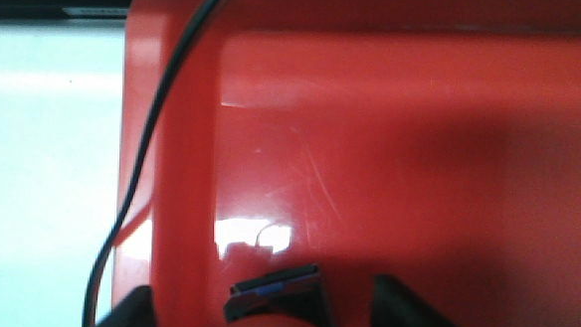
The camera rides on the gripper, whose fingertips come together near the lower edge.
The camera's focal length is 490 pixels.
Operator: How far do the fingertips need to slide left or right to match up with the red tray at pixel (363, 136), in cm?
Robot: Right 3.3 centimeters
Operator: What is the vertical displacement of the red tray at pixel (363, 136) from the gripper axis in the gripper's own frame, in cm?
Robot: Up 2.6 centimeters
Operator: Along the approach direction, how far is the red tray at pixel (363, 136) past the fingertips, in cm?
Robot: 7.1 centimeters
